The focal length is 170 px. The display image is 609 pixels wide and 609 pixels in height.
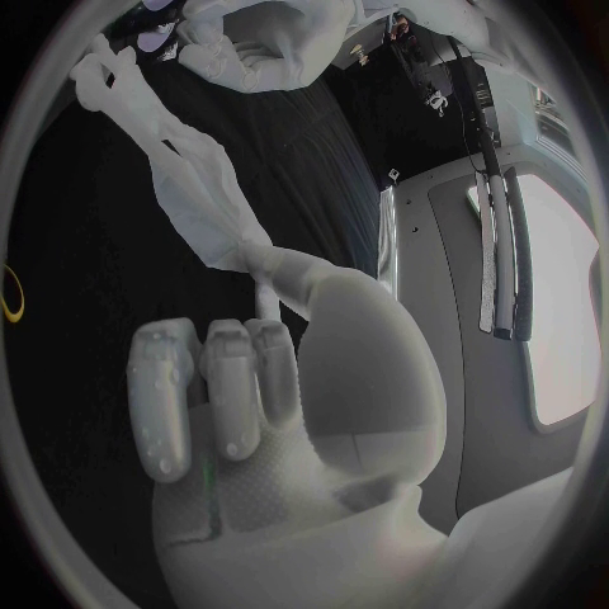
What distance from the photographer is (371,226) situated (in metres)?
1.86

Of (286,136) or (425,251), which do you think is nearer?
(286,136)

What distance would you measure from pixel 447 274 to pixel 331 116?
69.30 inches

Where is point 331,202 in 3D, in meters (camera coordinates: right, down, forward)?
(0.244, -0.616, 1.194)

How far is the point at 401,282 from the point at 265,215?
146.1 centimetres

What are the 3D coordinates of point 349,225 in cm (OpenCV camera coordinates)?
(43.3, -54.7, 138.4)

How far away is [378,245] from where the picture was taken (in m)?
2.00

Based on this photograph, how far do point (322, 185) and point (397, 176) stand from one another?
2.02m

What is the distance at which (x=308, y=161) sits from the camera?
3.342 feet

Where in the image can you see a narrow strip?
(190,189)

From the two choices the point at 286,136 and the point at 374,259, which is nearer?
the point at 286,136

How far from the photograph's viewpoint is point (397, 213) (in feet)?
6.59

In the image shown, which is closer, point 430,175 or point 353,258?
point 353,258

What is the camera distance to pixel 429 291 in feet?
4.22

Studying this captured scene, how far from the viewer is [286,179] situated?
83.4cm

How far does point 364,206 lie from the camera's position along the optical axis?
1.78 metres

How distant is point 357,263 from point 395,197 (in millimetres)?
1617

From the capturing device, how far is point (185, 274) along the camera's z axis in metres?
0.43
